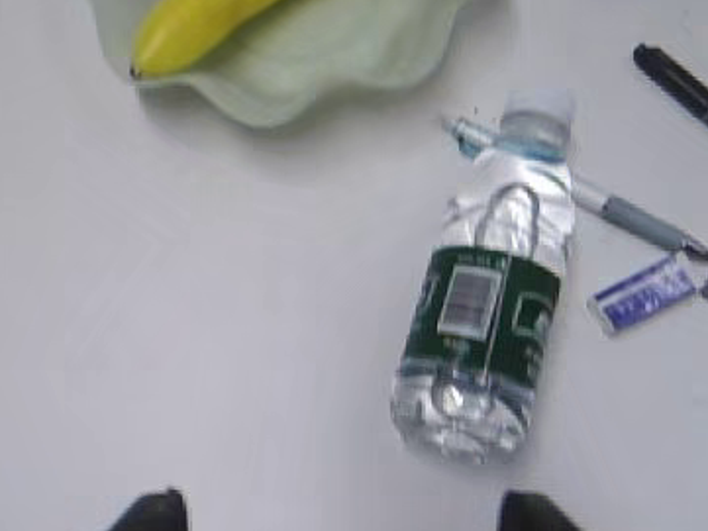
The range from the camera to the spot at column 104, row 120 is 498 millimeters.
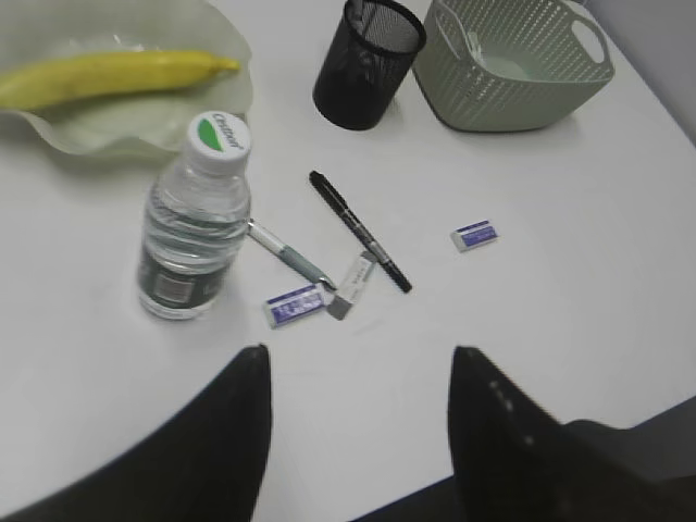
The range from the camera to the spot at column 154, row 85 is 456 millimeters.
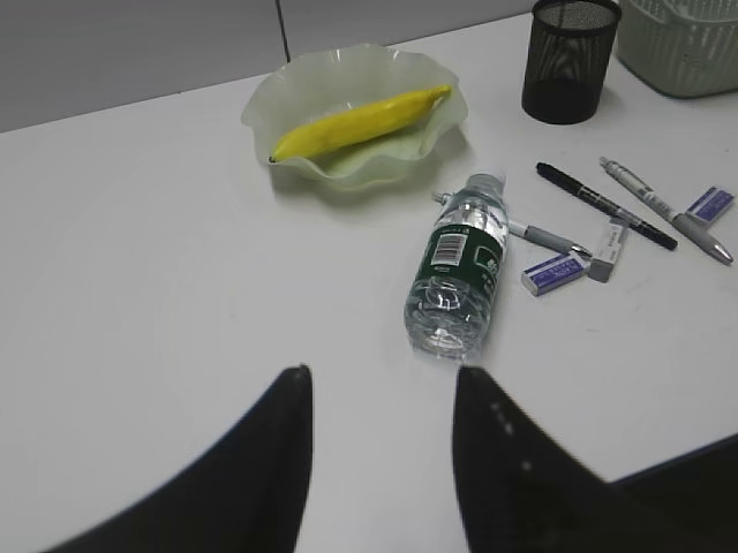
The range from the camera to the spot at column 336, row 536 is 333 millimeters.
